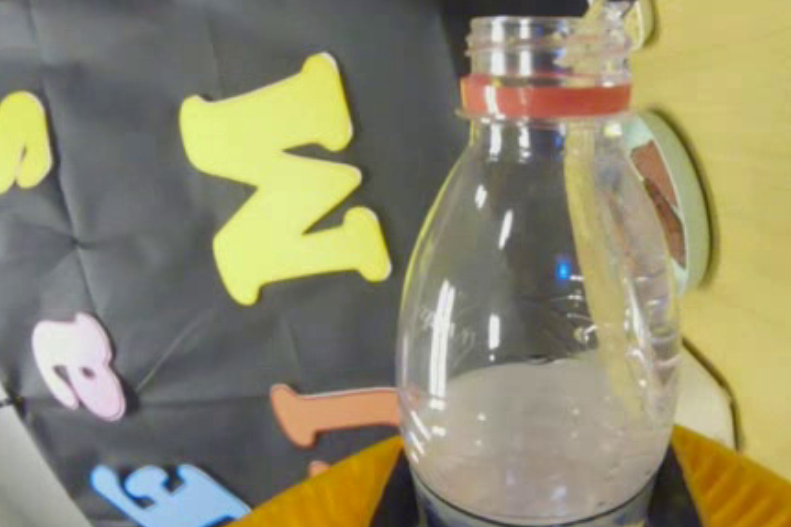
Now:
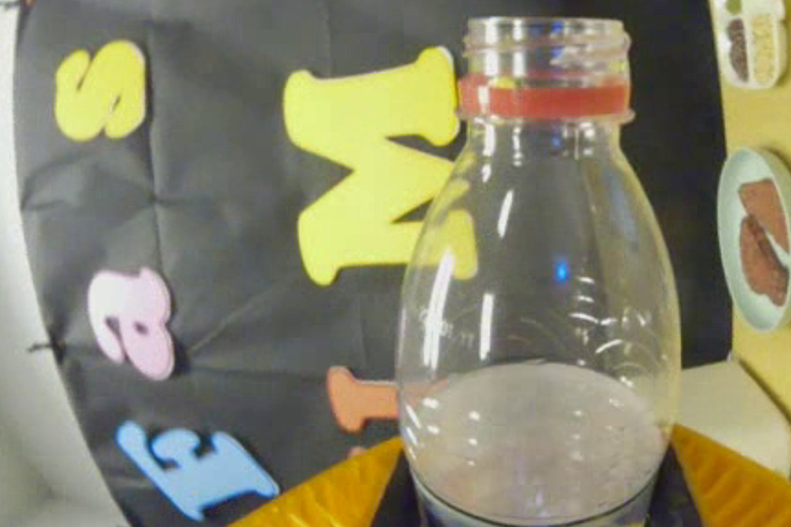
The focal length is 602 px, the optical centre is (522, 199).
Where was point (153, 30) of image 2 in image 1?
[47, 75]
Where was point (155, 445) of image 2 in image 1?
[127, 485]
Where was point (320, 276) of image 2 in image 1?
[243, 297]
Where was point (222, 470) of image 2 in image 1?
[195, 500]
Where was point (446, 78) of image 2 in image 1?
[335, 83]
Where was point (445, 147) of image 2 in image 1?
[342, 152]
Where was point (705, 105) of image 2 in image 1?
hidden
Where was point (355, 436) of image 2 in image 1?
[309, 450]
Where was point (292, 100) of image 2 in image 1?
[189, 126]
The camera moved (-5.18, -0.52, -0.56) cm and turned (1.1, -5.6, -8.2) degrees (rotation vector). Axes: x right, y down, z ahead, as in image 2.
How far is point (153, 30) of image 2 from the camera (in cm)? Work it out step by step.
Match in image 1: (47, 75)
Lens distortion: too large to triangulate
Depth by eye ≈ 88.9 cm
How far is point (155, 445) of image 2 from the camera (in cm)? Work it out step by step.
Match in image 1: (127, 485)
Lens distortion: too large to triangulate
Depth by eye ≈ 98.7 cm
